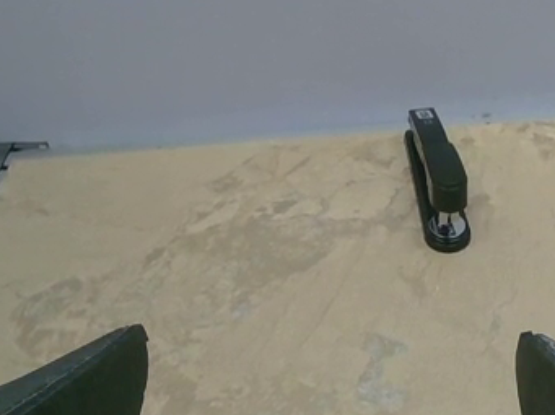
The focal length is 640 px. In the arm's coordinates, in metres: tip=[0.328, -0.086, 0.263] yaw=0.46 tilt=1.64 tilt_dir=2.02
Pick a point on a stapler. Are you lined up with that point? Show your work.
Stapler: at (440, 176)
Spot straight below the gripper: below the image
Gap right in the image ≈ 0.054 m
Gap up in the image ≈ 0.285 m
Image right, in the arm's axes = (cos(yaw), sin(yaw)) = (cos(0.46), sin(0.46)) = (0.896, 0.444)
Image up, in the arm's axes = (-sin(yaw), cos(yaw)) = (-0.444, 0.896)
Move = gap right * image right + gap up * image up = 0.054 * (0.896, 0.444) + 0.285 * (-0.444, 0.896) = (-0.078, 0.279) m
Goal = tip + move = (0.328, -0.086) + (-0.078, 0.279) = (0.250, 0.193) m
Distance to move = sqrt((-0.078)^2 + 0.279^2) = 0.290 m
Lined up (within 0.02 m)? 0.290 >= 0.02, so no
